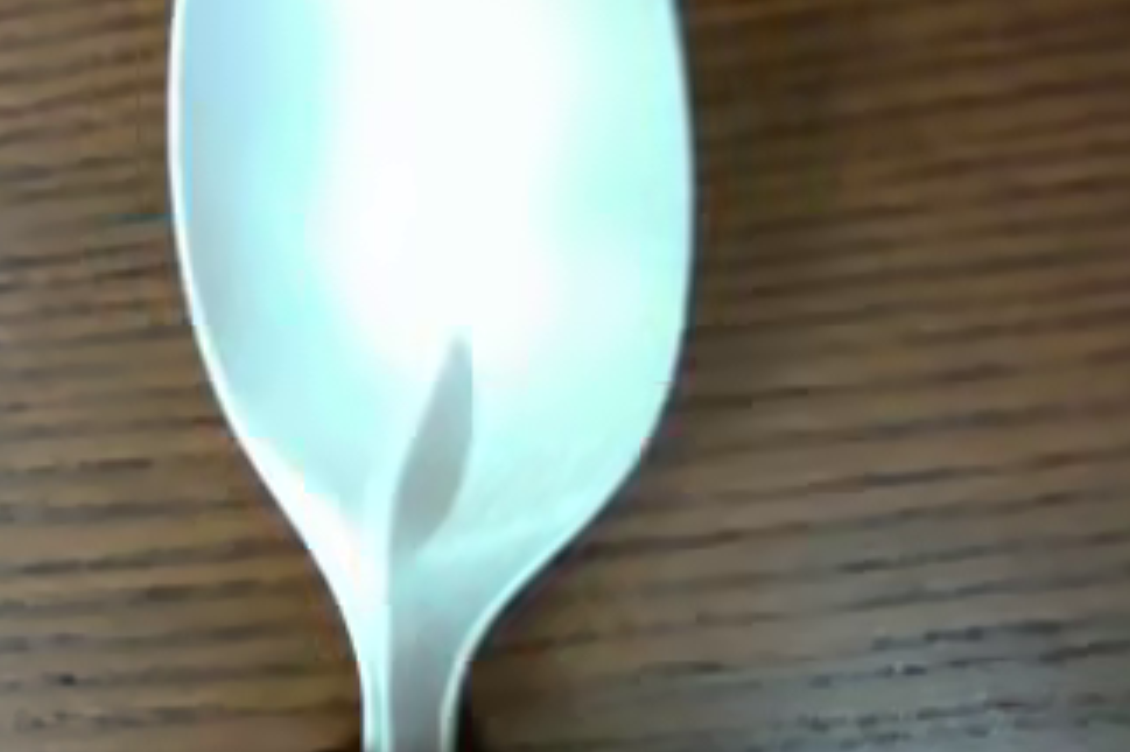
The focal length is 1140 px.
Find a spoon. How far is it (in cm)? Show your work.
Pixel: (428, 96)
Edges: (218, 393), (666, 393)
Size in pixels = 666 - 218 = 448 px
Physical size ~ 3.2 cm
Depth = focal length * physical size / size in pixels = 1140 * 3.2 / 448 = 8.1 cm
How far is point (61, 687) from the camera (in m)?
0.096
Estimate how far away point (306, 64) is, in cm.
7.9
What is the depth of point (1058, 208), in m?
0.087
